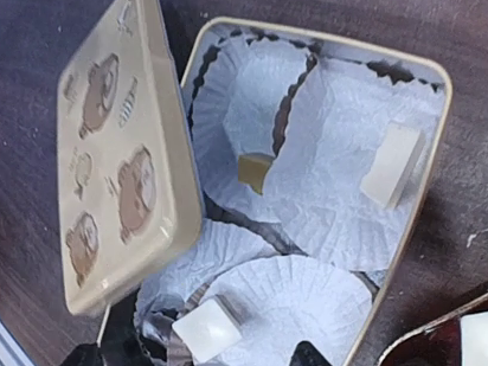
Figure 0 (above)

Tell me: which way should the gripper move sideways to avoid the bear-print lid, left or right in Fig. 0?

right

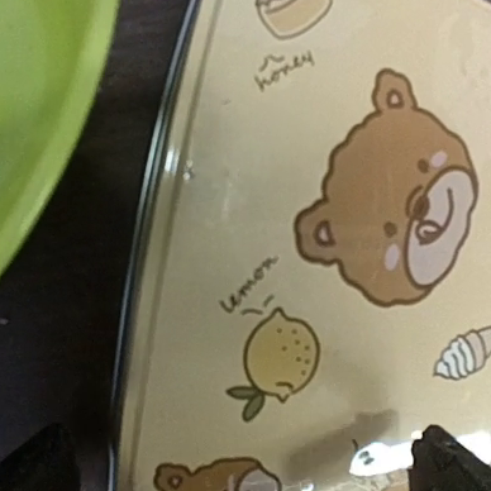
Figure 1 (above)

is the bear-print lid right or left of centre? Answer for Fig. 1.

right

